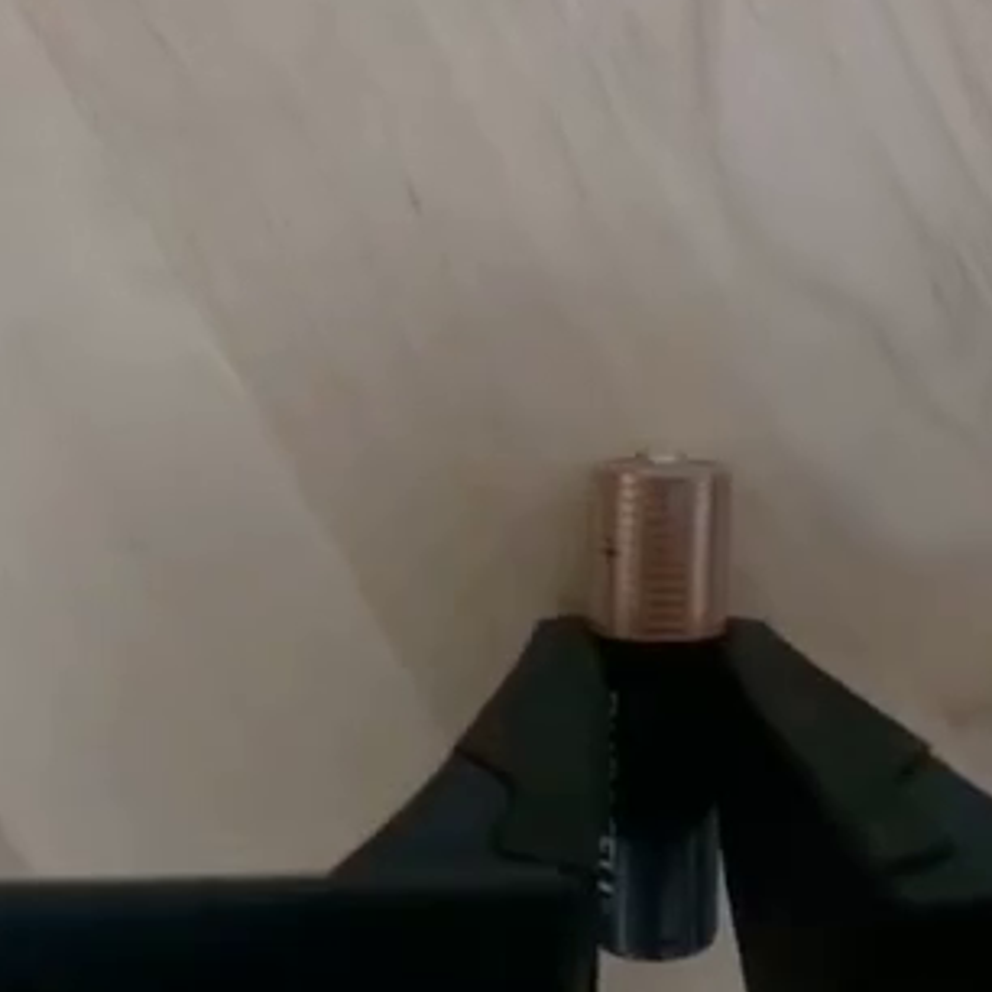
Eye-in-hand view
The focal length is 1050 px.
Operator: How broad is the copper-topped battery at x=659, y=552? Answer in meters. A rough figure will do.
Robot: 0.01 meters
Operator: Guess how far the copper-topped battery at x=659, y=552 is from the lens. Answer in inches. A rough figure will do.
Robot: 4 inches
